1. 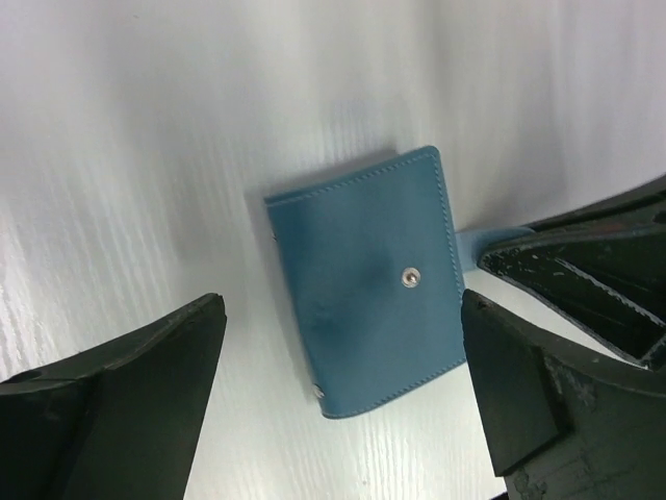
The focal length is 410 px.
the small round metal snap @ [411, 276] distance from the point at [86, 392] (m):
0.134
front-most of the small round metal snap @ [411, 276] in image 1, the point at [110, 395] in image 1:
point at [110, 395] in image 1
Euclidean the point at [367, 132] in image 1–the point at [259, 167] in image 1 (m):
0.050
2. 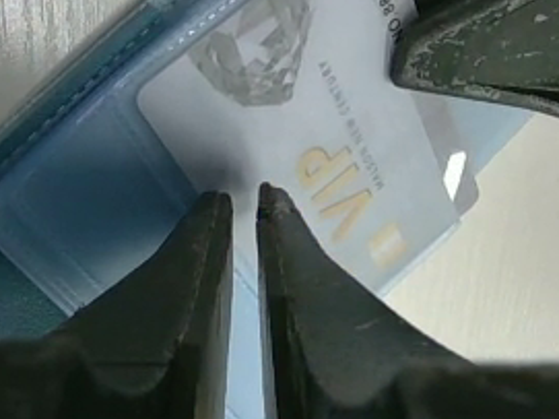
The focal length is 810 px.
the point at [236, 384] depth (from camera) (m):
0.180
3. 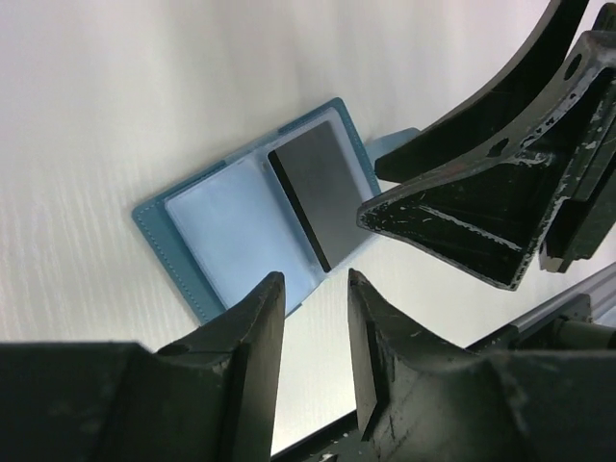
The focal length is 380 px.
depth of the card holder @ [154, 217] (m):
0.191
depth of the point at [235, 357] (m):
0.068
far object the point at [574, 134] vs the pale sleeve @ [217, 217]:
pale sleeve @ [217, 217]
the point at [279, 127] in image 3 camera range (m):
0.237
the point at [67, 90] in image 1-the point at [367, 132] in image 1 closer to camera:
point at [67, 90] in image 1
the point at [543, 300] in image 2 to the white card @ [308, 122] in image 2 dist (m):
0.169
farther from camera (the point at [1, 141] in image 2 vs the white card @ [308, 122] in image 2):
white card @ [308, 122] in image 2
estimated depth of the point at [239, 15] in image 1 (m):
0.153
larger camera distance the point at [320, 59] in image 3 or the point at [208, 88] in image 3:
point at [320, 59] in image 3
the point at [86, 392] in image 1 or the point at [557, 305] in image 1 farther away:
point at [557, 305] in image 1
